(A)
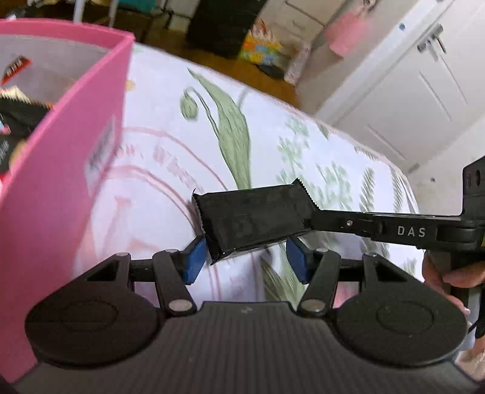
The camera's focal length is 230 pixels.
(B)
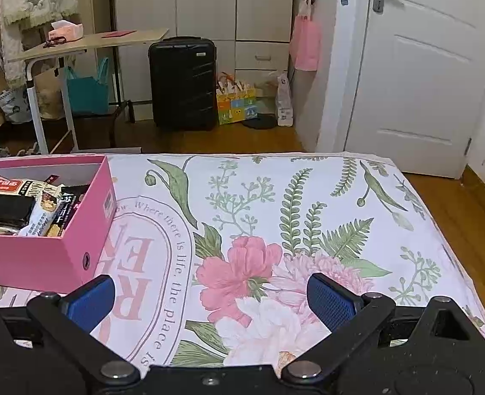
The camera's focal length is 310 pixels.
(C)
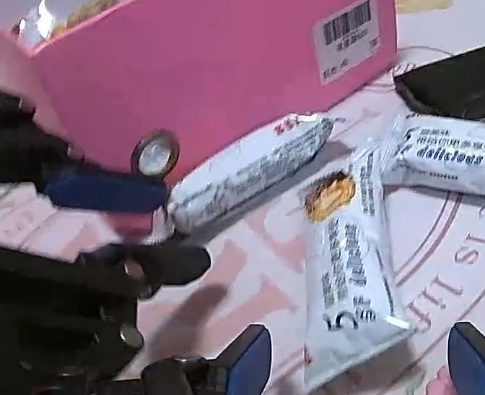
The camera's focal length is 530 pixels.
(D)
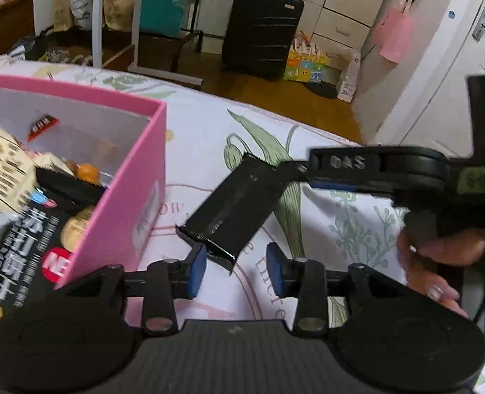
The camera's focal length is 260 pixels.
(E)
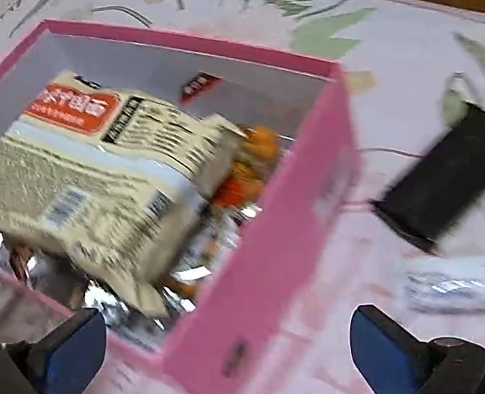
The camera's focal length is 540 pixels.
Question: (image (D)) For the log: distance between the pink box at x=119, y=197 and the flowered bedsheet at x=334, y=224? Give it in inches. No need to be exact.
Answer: 8 in

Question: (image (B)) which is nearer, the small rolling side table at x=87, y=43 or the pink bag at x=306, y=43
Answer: the small rolling side table

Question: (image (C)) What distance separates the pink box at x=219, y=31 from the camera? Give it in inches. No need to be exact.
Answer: 9 in

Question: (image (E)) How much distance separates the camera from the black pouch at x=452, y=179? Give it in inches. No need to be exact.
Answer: 14 in

